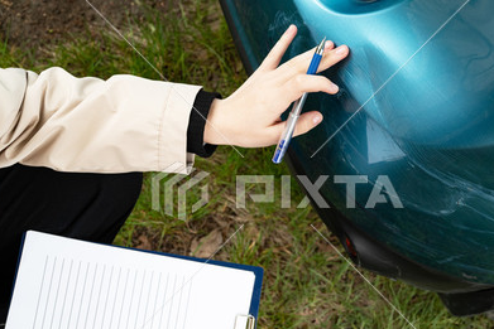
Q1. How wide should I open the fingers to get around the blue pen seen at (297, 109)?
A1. 10 mm

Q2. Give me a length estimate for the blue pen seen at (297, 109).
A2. 140 mm

